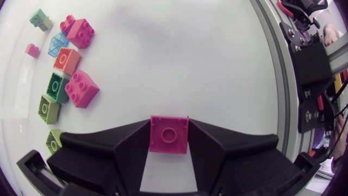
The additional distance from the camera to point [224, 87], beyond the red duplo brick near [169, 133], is 3 cm.
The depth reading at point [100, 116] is 12 cm.
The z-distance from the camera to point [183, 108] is 12 cm.
